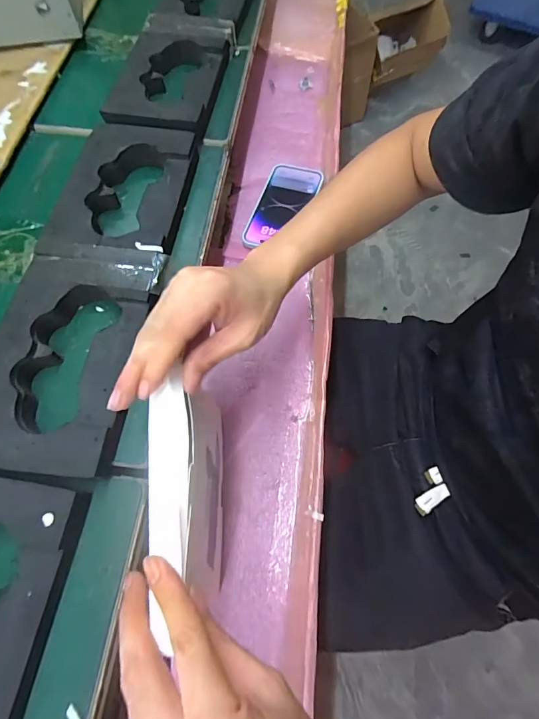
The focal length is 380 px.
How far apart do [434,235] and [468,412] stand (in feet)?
3.659

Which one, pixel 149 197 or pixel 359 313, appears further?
pixel 359 313

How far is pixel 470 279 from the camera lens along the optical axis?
50.55 inches

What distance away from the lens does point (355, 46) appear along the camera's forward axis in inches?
50.33

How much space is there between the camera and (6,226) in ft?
1.398

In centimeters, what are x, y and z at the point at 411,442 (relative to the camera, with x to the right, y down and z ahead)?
(16.2, 9.1, 45.2)

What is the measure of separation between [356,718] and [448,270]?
3.975 ft

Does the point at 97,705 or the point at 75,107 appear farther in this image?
the point at 75,107

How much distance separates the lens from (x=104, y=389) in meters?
0.335

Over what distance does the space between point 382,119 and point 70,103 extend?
1.532 meters

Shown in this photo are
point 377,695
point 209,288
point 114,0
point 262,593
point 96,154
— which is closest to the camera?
point 209,288

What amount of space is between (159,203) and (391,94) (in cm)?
167.3

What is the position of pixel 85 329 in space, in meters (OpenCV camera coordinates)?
(-0.183, -0.033, 0.380)

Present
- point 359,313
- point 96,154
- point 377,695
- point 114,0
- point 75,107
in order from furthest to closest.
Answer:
point 359,313 > point 377,695 > point 114,0 > point 75,107 > point 96,154

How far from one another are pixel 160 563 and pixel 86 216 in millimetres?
338

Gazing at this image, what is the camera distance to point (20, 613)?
11.24 inches

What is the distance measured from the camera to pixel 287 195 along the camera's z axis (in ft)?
1.819

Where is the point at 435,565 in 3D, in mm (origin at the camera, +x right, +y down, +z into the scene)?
(178, 217, 436)

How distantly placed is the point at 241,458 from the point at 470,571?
0.865ft

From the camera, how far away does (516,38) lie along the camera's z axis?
5.809ft

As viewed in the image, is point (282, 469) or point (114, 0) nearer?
point (282, 469)

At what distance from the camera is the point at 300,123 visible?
0.628 m

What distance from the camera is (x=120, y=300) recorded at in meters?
0.360
